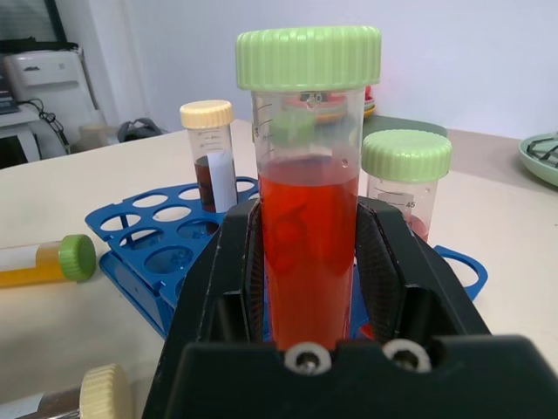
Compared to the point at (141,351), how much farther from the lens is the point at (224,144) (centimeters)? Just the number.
3

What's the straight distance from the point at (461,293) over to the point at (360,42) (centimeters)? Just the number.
5

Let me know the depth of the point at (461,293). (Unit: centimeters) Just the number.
7

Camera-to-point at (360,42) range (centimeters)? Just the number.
7

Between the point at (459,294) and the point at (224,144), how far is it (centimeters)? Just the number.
19

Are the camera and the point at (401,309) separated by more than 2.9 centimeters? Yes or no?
Yes

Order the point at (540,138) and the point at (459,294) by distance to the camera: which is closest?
point at (459,294)

